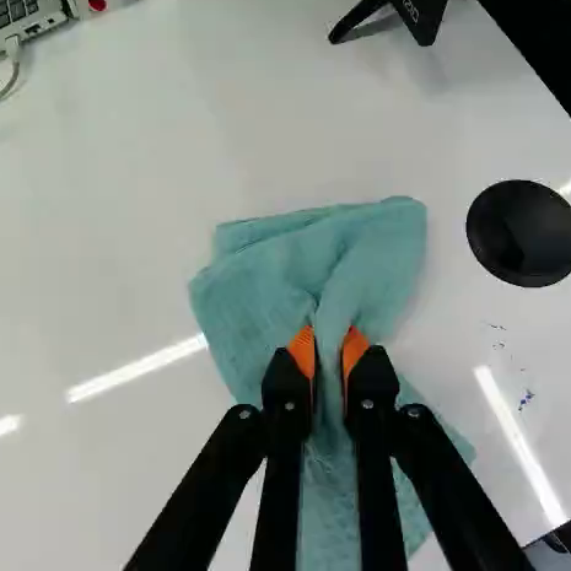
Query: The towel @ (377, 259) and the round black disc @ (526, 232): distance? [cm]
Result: 12.7 cm
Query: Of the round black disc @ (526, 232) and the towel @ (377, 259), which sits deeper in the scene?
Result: the round black disc
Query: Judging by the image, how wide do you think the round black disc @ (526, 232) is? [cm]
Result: 8.9 cm
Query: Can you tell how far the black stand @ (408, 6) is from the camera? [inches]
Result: 8.4 in
